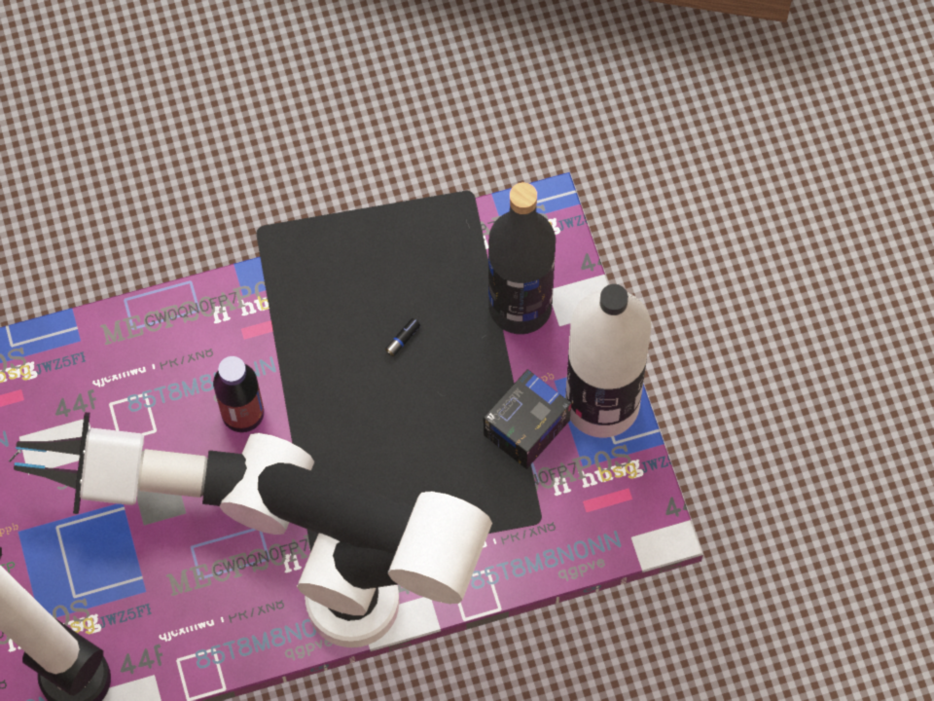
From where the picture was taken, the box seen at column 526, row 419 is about 9.7 feet away.
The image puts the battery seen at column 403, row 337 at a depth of 10.0 feet.
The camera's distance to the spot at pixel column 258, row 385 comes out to 9.7 feet.
